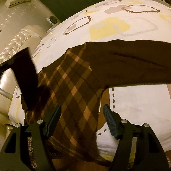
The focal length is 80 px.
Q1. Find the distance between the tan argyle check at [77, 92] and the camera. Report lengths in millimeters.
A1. 195 millimeters

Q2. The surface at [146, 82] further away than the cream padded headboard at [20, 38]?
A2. No

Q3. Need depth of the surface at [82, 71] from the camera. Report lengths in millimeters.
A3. 219 millimeters

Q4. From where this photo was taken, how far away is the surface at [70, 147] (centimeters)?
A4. 13.8 centimeters

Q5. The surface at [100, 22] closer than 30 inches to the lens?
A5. Yes

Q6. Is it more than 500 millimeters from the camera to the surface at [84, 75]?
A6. No

